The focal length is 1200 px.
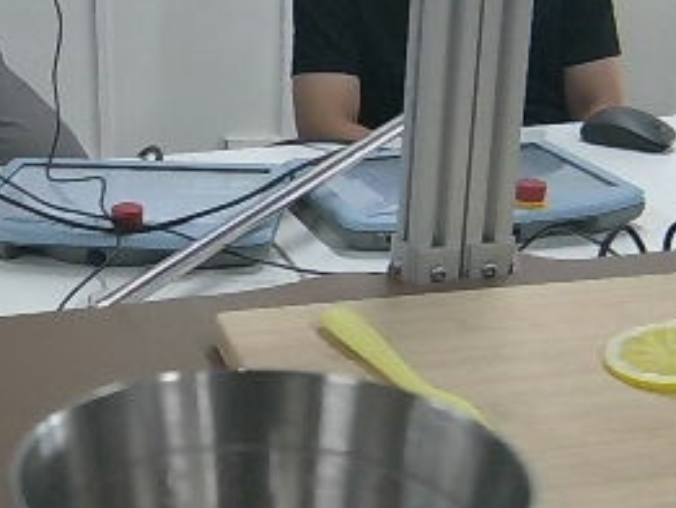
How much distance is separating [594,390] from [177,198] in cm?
62.0

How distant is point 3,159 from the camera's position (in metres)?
1.427

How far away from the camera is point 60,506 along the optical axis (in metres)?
0.122

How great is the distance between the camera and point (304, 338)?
1.998ft

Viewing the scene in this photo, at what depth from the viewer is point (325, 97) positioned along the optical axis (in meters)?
1.697

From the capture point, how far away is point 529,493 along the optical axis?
0.114 meters

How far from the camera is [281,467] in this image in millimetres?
140

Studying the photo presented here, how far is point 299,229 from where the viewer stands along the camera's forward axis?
114.4cm

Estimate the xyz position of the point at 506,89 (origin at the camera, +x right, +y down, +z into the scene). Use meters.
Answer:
(0.093, -0.093, 0.698)

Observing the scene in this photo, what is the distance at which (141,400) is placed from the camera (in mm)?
132

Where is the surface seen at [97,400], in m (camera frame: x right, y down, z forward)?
(-0.025, 0.016, 0.126)

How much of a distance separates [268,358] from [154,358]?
0.071 meters

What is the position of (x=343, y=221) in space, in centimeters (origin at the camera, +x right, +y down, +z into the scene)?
(0.4, -2.9, 109.6)

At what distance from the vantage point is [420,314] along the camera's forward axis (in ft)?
2.124
